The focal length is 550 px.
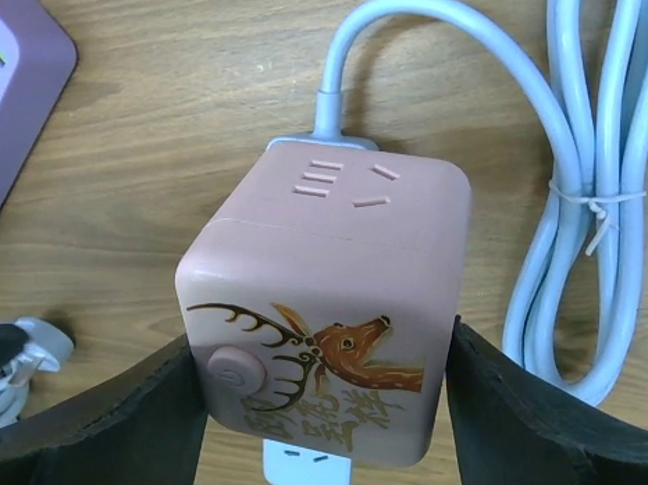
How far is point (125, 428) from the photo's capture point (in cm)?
9.0

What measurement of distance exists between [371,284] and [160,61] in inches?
7.92

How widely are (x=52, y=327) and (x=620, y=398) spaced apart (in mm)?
303

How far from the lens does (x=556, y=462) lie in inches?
2.56

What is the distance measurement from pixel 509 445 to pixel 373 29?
17.7 centimetres

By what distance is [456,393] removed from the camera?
127 millimetres

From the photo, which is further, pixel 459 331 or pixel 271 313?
pixel 459 331

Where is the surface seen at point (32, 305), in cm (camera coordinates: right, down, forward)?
(-18.1, 3.9, 34.6)

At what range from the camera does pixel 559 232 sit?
19.1cm

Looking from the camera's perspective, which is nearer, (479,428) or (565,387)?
(479,428)

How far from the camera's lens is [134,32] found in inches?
10.25

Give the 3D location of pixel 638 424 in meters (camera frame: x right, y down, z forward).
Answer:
(0.134, 0.077, 0.222)

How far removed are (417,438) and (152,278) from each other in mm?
215

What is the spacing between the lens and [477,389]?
106mm

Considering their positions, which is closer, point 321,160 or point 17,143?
point 321,160

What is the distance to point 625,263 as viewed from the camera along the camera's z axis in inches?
6.79

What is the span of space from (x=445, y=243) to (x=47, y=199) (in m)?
0.27

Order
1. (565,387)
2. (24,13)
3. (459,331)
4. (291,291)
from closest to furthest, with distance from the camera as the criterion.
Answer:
(291,291) → (459,331) → (565,387) → (24,13)

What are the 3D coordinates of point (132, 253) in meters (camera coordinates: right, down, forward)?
(-0.103, 0.006, 0.302)

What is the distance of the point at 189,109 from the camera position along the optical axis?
26.1 centimetres

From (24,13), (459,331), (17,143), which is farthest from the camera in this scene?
(17,143)

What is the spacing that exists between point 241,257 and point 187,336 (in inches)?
1.35

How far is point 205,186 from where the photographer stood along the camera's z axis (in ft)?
0.89
